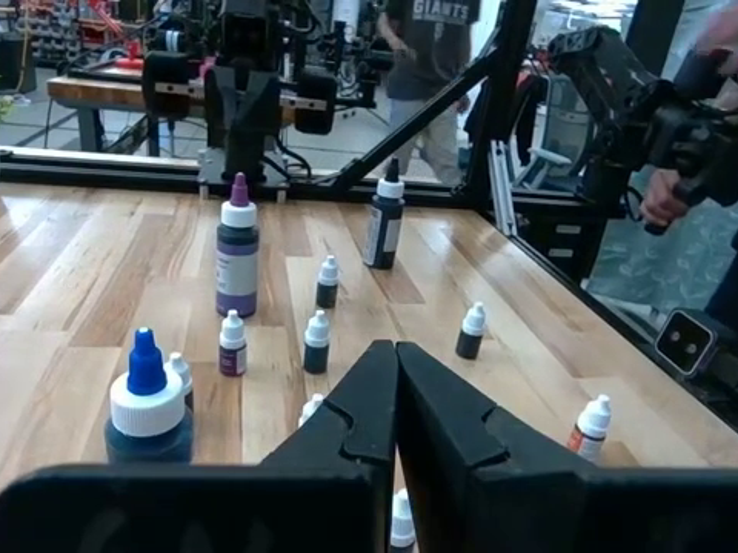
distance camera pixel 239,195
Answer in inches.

15 in.

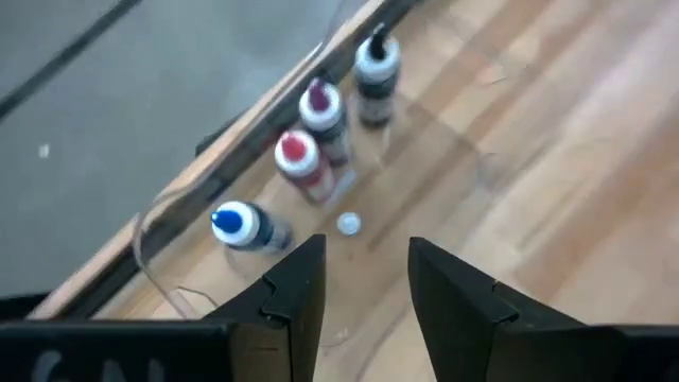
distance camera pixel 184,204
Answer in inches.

13 in.

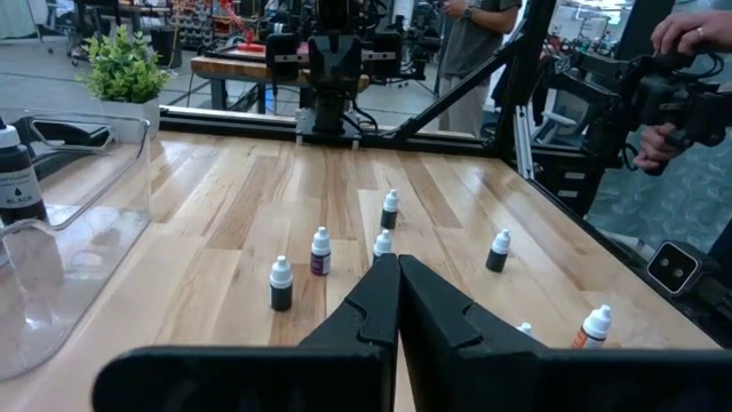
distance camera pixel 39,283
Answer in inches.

10 in.

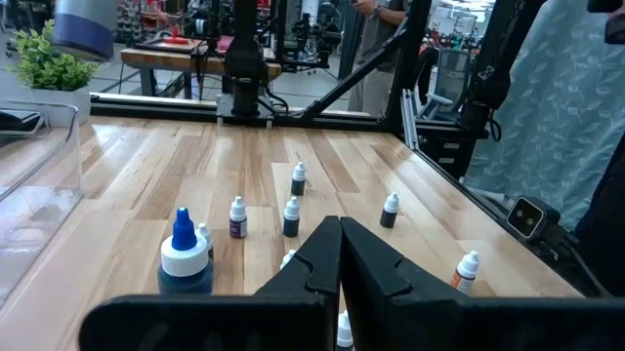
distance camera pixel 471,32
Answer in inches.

125 in.

